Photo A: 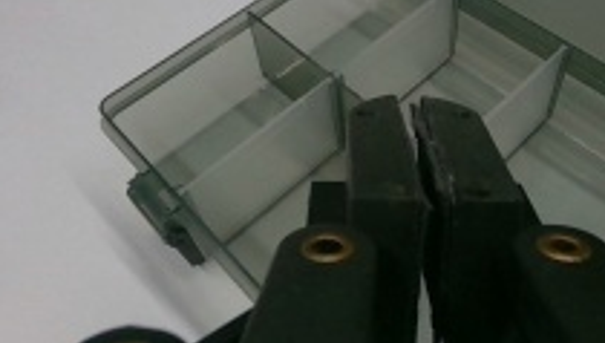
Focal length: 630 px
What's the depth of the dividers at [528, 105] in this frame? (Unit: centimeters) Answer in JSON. {"estimate_cm": 20.8}
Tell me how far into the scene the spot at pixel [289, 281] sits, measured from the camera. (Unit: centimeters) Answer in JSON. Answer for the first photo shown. {"estimate_cm": 6.6}
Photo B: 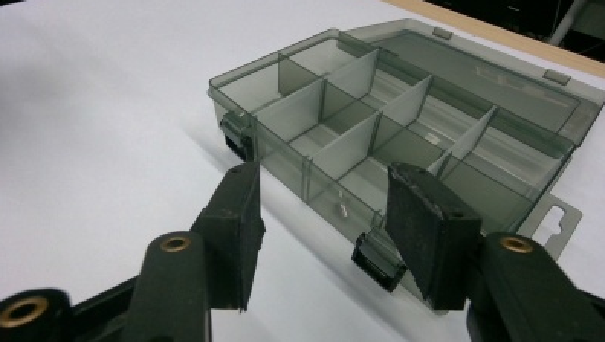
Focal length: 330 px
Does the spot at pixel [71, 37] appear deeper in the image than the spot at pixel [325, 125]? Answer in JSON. {"estimate": true}
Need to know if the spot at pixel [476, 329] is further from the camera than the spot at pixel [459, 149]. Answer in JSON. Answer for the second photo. {"estimate": false}
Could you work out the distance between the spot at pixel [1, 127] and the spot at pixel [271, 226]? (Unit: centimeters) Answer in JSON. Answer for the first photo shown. {"estimate_cm": 12.8}
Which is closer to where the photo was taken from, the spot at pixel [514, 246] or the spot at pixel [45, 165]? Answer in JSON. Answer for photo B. {"estimate": "spot at pixel [514, 246]"}
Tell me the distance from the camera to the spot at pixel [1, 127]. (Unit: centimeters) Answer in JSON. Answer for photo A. {"estimate_cm": 26.9}
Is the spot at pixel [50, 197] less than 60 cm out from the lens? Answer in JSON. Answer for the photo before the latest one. {"estimate": true}
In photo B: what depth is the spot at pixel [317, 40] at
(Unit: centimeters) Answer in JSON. {"estimate_cm": 27.6}
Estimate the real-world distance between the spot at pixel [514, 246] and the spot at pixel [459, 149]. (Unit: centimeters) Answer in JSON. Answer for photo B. {"estimate_cm": 15.1}
